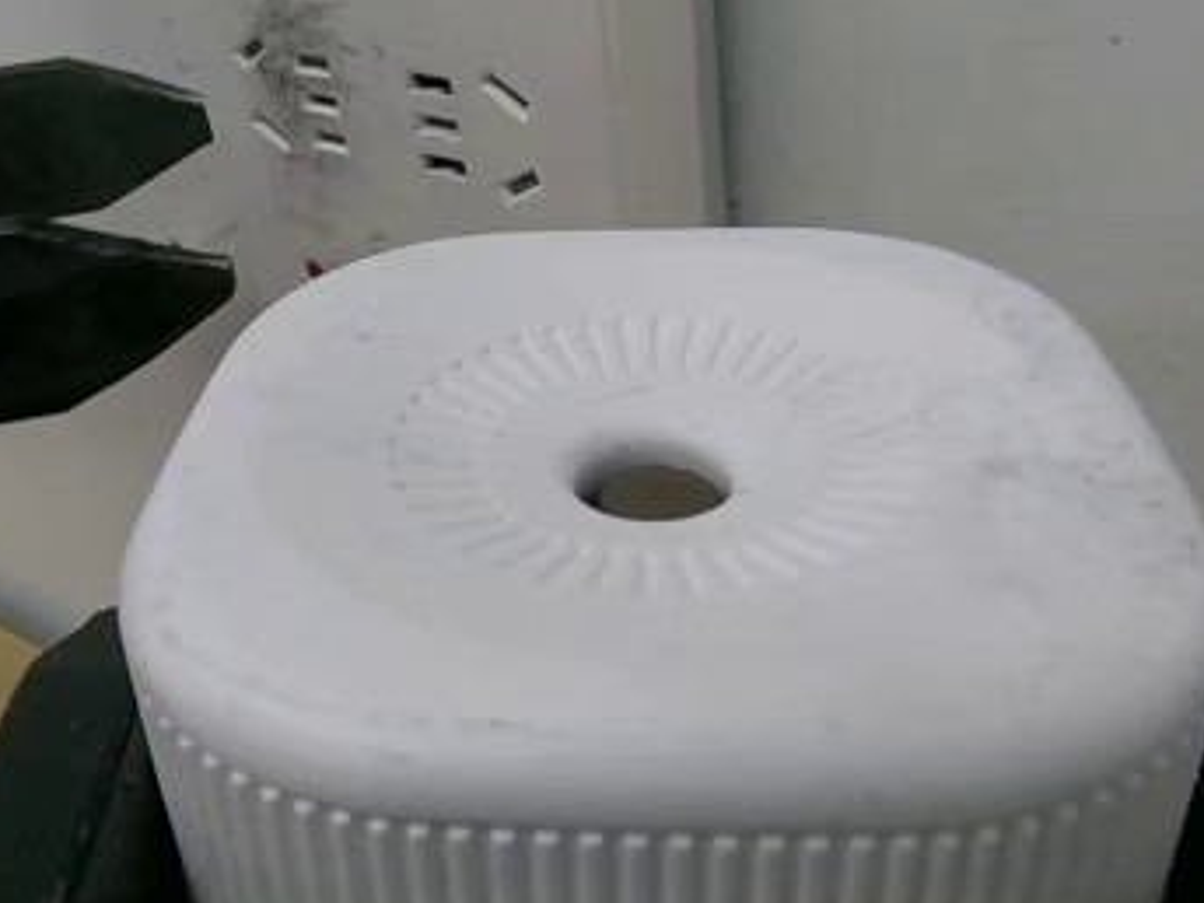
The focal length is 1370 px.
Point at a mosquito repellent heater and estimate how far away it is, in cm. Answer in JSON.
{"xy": [677, 715], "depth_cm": 5.9}
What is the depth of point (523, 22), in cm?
20.7
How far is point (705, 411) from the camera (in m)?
0.08
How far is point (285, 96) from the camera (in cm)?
24.4
